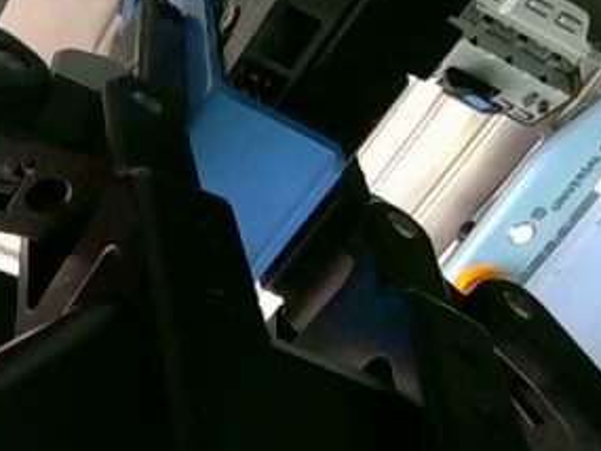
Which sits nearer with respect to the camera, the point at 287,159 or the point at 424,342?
the point at 424,342

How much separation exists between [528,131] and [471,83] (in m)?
0.20

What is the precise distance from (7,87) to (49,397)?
0.152ft

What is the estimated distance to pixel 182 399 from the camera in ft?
0.24

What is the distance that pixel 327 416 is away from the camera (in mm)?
88

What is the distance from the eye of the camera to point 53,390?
0.07 m

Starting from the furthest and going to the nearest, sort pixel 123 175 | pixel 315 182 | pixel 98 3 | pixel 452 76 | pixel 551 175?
1. pixel 551 175
2. pixel 98 3
3. pixel 452 76
4. pixel 315 182
5. pixel 123 175

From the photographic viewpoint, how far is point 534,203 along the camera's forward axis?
559 millimetres

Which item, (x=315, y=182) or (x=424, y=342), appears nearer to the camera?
(x=424, y=342)

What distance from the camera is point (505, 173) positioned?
0.60 meters

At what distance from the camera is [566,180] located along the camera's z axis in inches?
21.70

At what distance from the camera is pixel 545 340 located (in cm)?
12.6

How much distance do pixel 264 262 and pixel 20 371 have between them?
0.252ft

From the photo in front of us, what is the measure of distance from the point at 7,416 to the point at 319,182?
83 mm

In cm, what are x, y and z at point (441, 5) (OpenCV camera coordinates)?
(2.3, -3.6, 13.7)

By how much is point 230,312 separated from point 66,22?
0.44 metres

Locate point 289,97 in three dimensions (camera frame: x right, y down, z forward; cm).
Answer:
(-0.2, -2.2, 14.3)

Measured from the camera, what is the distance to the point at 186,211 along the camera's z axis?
0.312ft

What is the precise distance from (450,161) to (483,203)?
0.04 meters

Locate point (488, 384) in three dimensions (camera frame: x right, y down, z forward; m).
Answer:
(0.021, 0.018, 0.100)

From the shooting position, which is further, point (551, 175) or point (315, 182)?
point (551, 175)

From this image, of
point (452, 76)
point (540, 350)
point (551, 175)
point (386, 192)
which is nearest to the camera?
point (540, 350)

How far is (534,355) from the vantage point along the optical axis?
12.2cm
